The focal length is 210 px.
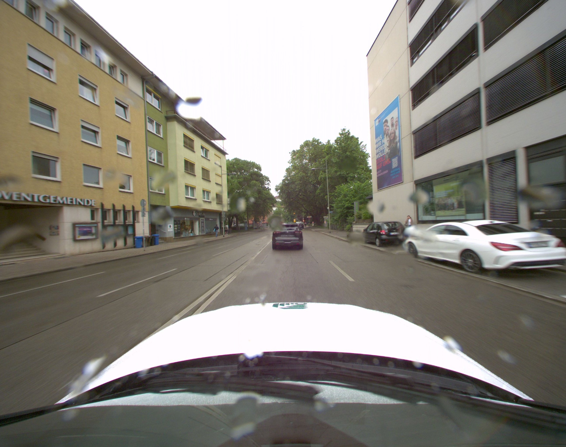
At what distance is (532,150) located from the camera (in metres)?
8.33

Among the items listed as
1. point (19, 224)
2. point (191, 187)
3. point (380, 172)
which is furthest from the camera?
point (191, 187)

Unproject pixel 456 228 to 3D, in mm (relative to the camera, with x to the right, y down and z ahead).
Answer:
(5104, 180, 6375)

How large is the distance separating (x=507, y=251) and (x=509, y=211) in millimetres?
6467

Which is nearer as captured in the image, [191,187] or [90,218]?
[90,218]

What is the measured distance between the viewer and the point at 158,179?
21.0 metres

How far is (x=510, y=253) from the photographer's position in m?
5.07

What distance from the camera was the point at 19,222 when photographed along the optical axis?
13.7m

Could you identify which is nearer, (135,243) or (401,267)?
(401,267)

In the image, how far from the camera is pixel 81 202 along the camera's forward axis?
1378cm

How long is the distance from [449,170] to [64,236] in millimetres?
23151

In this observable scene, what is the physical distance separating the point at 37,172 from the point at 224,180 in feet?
73.4

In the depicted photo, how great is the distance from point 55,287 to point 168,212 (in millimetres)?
17154

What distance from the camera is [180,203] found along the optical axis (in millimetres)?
22456

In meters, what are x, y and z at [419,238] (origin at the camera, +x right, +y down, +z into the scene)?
(5.03, 0.59, 8.04)

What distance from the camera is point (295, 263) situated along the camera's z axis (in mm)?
7982

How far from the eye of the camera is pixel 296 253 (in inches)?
425

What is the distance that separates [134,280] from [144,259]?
609 cm

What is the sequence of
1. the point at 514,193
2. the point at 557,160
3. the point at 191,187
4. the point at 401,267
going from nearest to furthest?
the point at 401,267
the point at 557,160
the point at 514,193
the point at 191,187

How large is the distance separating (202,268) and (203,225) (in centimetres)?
2264

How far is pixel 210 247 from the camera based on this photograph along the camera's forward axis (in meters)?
15.6

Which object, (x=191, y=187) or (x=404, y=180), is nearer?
(x=404, y=180)

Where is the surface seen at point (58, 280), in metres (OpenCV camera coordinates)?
(-7.77, 1.95, 7.21)
